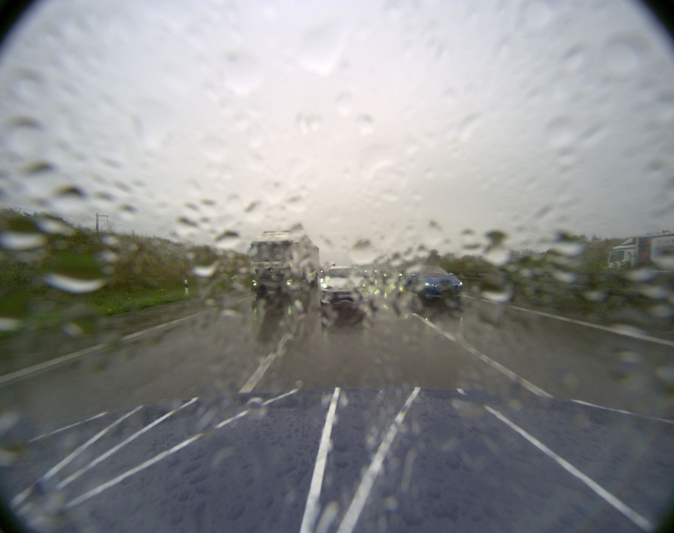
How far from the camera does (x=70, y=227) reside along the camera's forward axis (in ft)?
48.6

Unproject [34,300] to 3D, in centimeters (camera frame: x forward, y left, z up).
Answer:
(965, 1239, -128)

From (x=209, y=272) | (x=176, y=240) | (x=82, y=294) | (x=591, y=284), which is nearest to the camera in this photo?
(x=591, y=284)

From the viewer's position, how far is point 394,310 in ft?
28.9

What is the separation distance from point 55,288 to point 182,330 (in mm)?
9318

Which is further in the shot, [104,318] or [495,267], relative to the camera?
[495,267]

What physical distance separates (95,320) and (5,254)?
7.24m

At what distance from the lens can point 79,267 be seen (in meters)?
12.0

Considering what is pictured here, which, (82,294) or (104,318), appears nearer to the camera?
(104,318)

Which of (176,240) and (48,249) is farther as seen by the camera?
(176,240)

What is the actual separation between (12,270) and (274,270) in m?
10.7

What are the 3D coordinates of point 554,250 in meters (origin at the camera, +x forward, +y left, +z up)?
(42.40, -38.75, 3.30)

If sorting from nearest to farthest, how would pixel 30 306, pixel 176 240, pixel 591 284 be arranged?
pixel 591 284 → pixel 30 306 → pixel 176 240

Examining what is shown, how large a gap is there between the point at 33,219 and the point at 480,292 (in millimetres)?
24607

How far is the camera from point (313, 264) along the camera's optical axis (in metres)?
21.6

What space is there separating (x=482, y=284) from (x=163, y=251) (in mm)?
24831

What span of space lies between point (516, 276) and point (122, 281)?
20.2 metres

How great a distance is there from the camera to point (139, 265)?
1594 centimetres

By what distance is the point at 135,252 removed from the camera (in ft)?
58.2

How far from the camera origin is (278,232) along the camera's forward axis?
50.9 ft

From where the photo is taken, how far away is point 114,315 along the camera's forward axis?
9.29 meters

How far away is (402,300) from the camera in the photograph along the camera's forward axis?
1128 centimetres

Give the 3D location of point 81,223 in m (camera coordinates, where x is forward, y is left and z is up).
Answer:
(16.53, 17.94, 3.17)
